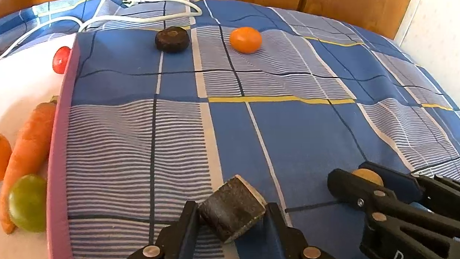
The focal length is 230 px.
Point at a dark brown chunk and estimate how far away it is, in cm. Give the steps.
Pixel: (233, 209)
Edge pixels: (211, 228), (256, 190)
Size in the image = √((256 - 211)² + (228 - 190)²) = 59 px
Actual size ≈ 2.8 cm
Distance from the camera = focal length × actual size / size in the image = 230 × 2.8 / 59 = 10.9 cm
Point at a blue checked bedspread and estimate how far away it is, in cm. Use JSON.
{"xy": [306, 127], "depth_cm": 18.7}
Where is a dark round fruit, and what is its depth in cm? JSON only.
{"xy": [171, 38], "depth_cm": 23.0}
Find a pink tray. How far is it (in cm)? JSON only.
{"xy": [59, 149], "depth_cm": 11.7}
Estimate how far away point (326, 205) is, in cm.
13.9
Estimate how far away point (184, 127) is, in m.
0.17
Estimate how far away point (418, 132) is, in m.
0.21
